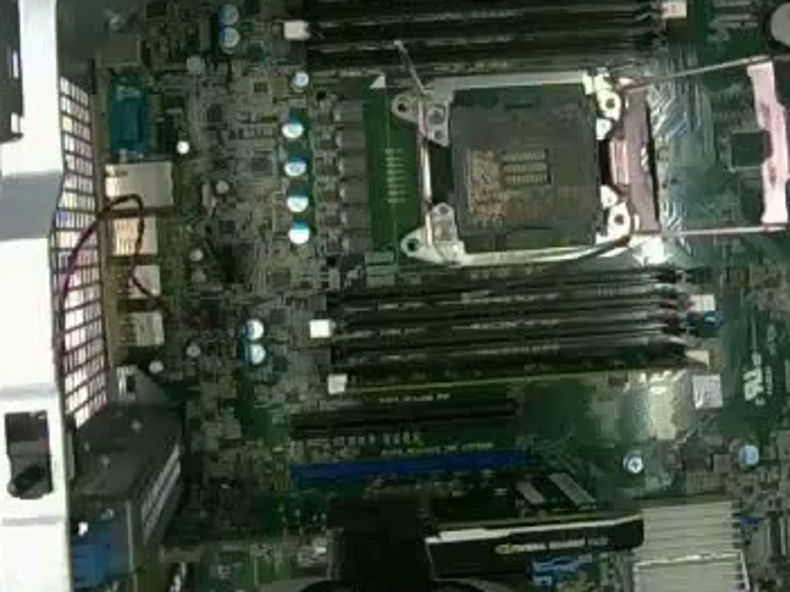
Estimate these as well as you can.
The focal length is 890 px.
camera range to the CPU socket: 0.356 metres
width of the CPU socket: 0.091 metres
